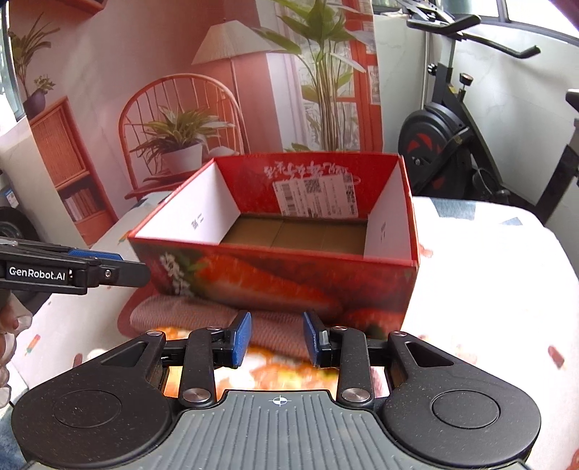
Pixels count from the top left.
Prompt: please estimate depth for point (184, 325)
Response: about 0.265 meters

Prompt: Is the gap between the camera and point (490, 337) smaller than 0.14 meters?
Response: no

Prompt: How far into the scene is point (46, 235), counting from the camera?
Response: about 1.104 meters

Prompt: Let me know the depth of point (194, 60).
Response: about 0.637 meters

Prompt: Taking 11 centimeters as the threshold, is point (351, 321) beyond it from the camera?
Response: yes

